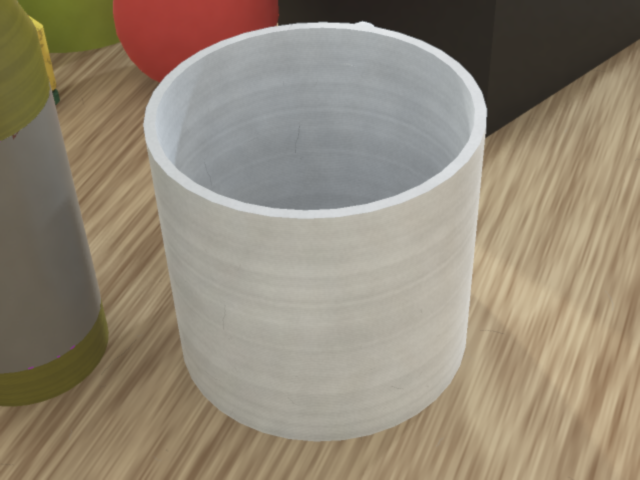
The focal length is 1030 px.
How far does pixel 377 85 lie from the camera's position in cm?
31.2

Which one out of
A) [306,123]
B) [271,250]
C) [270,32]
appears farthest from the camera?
[306,123]

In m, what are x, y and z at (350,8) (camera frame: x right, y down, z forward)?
(0.012, -0.095, 0.421)

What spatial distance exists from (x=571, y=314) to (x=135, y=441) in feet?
0.464

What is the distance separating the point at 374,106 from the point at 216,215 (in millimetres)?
90

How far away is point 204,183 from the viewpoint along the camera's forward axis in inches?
12.51

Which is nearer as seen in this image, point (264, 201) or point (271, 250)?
point (271, 250)

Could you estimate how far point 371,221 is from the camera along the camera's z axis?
0.242 meters

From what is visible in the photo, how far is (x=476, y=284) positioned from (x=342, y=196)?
5.3 cm

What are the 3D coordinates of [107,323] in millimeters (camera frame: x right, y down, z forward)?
(-68, 27, 331)

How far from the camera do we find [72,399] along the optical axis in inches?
12.13

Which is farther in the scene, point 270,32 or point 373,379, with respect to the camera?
point 270,32

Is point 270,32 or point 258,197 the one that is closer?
point 270,32

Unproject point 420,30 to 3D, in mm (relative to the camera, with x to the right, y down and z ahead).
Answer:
(39, -81, 396)

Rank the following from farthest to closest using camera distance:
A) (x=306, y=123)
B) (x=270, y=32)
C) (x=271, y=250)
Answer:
(x=306, y=123) → (x=270, y=32) → (x=271, y=250)

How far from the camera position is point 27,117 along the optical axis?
25.5 cm

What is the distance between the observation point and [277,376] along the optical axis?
278 millimetres

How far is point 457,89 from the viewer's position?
0.936ft

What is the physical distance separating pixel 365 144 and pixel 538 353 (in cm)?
8.5

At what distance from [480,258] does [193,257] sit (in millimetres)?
121

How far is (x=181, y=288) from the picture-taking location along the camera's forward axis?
28.3 cm

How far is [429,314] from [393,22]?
0.167m

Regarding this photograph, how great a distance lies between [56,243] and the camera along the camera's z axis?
0.920 ft
